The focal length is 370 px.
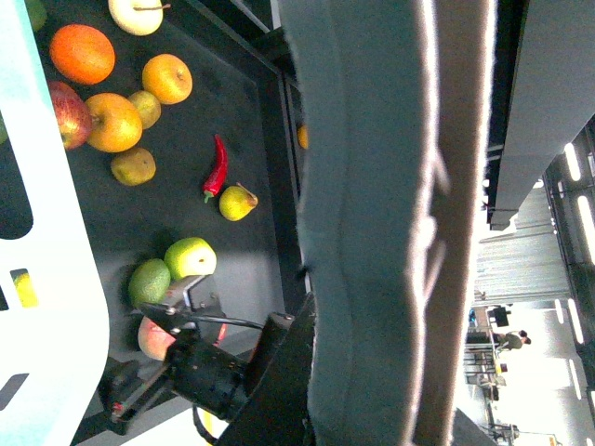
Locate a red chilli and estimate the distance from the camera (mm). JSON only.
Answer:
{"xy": [219, 171], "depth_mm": 744}

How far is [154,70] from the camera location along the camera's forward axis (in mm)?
599

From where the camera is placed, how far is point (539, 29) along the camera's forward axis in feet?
1.004

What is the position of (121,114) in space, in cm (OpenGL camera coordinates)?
(-23.6, 15.0, -49.5)

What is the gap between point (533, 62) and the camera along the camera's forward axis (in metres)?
0.357

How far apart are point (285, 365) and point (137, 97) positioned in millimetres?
604

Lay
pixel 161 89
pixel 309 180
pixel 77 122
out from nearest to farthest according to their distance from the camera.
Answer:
1. pixel 309 180
2. pixel 77 122
3. pixel 161 89

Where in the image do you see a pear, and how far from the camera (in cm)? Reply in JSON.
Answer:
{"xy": [237, 201], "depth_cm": 74.6}

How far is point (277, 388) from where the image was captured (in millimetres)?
66

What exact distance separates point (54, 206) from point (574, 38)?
1.364 ft

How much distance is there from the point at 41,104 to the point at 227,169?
2.056 ft

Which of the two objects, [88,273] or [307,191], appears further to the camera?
[88,273]

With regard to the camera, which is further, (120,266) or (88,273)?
(120,266)

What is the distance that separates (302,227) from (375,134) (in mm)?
21

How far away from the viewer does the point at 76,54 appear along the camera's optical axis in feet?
1.545

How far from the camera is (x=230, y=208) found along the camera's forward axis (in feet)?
2.452

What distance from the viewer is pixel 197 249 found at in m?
0.604

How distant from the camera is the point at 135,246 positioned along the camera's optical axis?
22.25 inches

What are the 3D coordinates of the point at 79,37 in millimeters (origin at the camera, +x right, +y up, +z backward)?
(-281, 244, -474)
